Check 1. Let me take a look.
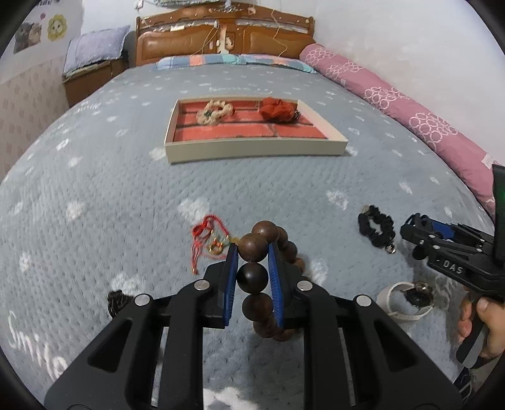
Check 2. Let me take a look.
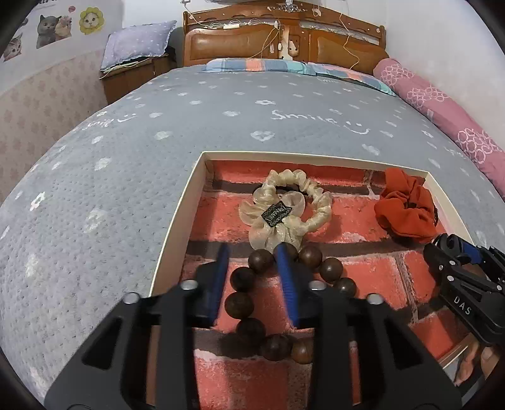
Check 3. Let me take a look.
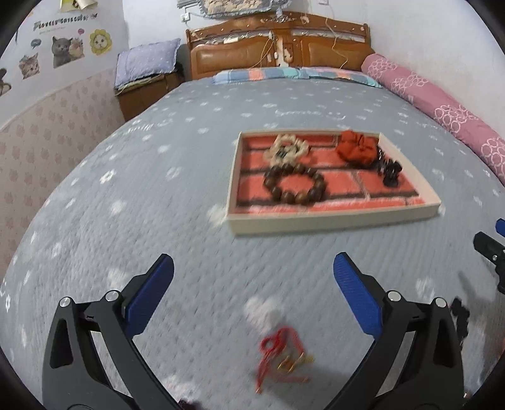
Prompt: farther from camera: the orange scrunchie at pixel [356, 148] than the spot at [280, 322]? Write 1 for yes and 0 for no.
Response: 1

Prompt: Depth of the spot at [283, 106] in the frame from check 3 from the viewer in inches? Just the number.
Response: 25.1

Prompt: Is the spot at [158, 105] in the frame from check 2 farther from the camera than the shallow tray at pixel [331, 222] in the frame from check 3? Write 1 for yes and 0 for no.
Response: 1

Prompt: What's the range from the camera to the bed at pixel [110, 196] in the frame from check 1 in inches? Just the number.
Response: 8.8

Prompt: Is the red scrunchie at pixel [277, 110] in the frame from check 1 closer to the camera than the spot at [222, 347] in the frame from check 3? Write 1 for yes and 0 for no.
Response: 0

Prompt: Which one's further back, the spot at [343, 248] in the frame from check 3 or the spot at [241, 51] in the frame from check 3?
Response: spot at [241, 51] in the frame from check 3

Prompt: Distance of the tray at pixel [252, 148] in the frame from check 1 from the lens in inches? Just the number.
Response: 11.9

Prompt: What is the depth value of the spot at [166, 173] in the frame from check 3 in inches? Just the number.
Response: 14.3

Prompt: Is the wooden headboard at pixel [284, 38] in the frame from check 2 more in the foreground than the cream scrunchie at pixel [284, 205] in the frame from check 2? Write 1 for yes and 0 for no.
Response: 0

